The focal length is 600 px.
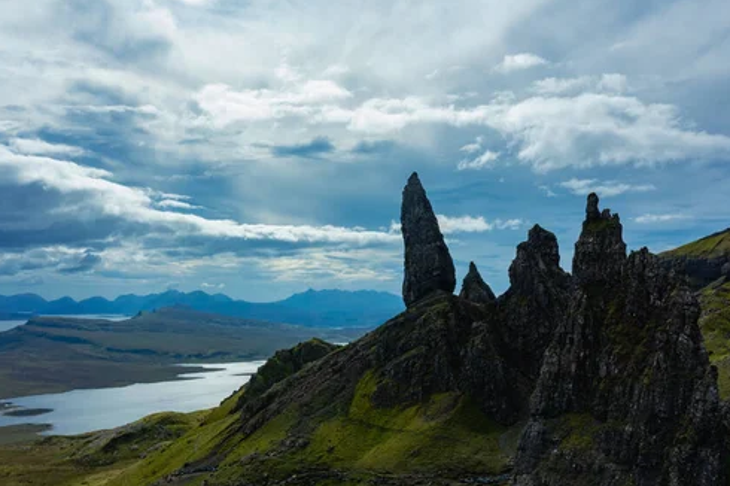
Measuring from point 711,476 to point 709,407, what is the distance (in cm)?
760

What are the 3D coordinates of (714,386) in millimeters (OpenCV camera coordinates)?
(38474, 15904, 67836)

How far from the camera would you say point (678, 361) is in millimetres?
73143

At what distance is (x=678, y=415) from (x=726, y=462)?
6.52 m

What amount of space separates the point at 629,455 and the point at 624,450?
780mm

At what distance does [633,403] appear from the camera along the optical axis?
75.5m

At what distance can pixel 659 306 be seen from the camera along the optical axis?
80.9m

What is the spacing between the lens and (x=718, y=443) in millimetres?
65362

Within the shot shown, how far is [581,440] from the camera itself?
3112 inches

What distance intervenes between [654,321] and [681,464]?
21.4 m

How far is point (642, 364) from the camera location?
258 ft

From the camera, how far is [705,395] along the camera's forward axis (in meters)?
67.5

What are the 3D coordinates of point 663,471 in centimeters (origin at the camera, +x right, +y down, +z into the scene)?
(3287, 2524, 6723)

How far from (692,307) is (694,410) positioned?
1327 centimetres

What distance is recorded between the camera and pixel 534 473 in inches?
3125

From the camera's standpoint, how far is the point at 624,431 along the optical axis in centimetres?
7411

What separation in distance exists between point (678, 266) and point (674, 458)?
1047 inches

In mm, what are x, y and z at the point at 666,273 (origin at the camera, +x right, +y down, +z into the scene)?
(39807, 4094, 81367)
